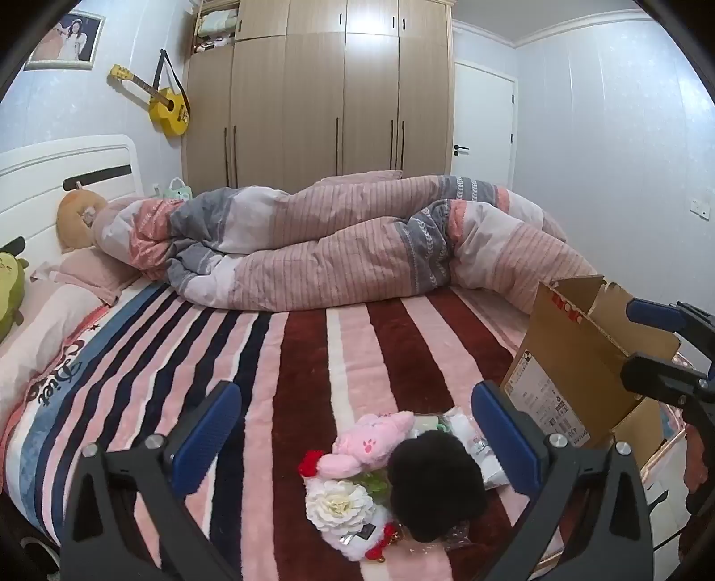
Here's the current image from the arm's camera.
The distance between the camera and the surface at column 556, row 423 comes out to 20.8 centimetres.
The surface at column 534, row 157 lies at roughly 203.4 centimetres from the camera.
The 3D distance between the surface at column 539, row 210 and the surface at column 208, row 454 comes to 86.9 centimetres.
Measured from the camera, the surface at column 576, row 231 is 170.5 centimetres away.
Of the two, the surface at column 270, row 130 and the surface at column 208, row 454, the one nearest the camera is the surface at column 208, row 454.
A string stretched from the surface at column 576, row 231 to the surface at column 452, row 353 would measure 226.4 centimetres.
Of the surface at column 539, row 210 and the surface at column 452, row 353, the one in front from the camera's view is the surface at column 452, row 353.
